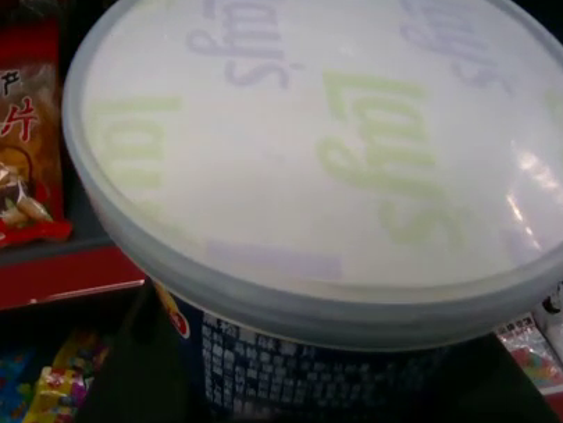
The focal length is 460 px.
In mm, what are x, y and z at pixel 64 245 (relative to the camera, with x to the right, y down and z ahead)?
(-198, 32, 397)

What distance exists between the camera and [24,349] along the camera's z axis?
81.6 centimetres

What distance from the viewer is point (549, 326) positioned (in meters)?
0.69

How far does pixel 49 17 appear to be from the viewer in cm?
51.4

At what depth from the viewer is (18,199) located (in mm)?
406

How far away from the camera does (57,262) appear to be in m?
0.39

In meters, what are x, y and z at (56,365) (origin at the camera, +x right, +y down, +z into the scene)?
(-0.403, 0.276, 0.767)

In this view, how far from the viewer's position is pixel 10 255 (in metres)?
0.40

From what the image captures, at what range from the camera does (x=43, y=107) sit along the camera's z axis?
1.505 feet

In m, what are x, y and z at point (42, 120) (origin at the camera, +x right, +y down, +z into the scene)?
(-0.247, -0.094, 0.450)

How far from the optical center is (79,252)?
1.278 feet

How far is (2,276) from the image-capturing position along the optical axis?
0.39 m
